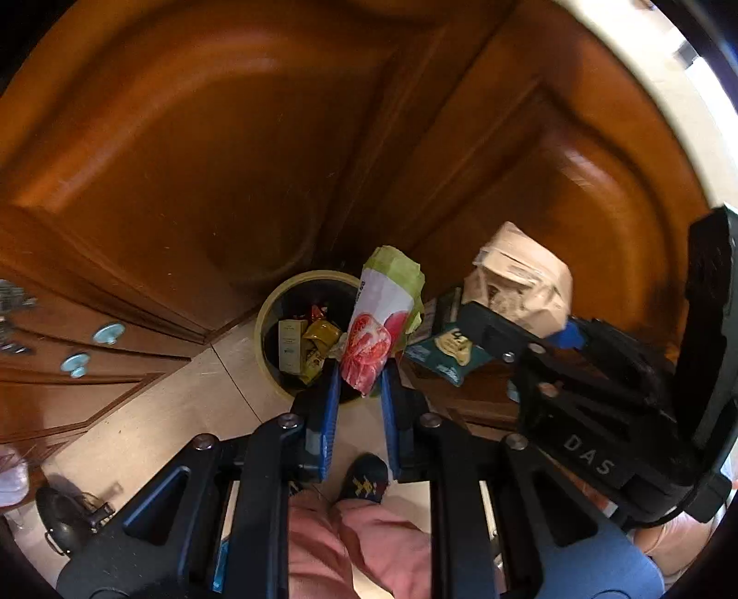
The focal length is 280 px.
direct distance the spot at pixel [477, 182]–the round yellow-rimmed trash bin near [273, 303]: 37cm
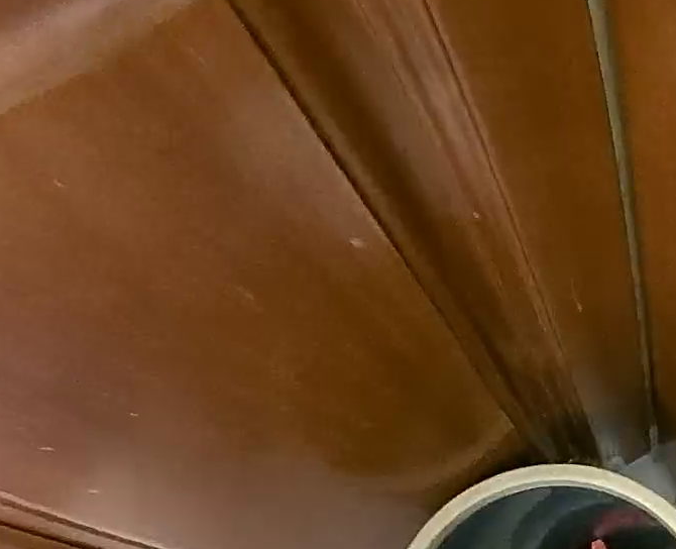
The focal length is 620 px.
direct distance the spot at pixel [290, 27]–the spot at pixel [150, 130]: 5cm
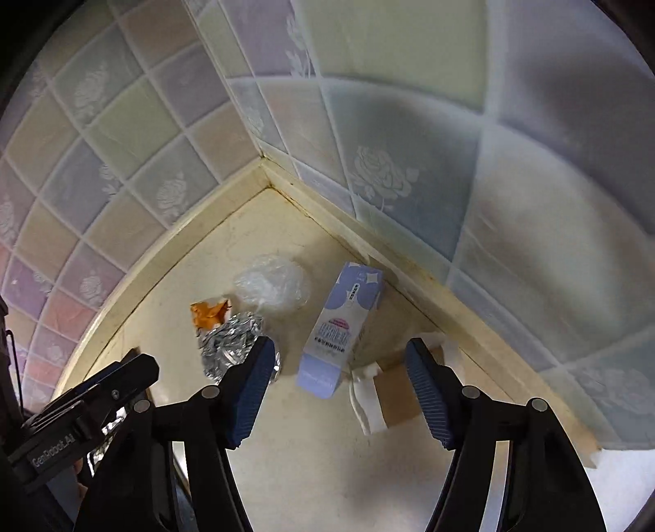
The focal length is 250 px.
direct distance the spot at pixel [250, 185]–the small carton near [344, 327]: 26cm
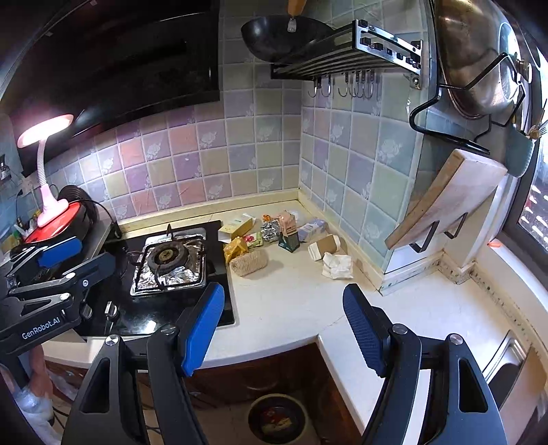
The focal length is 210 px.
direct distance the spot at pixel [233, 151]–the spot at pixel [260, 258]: 42cm
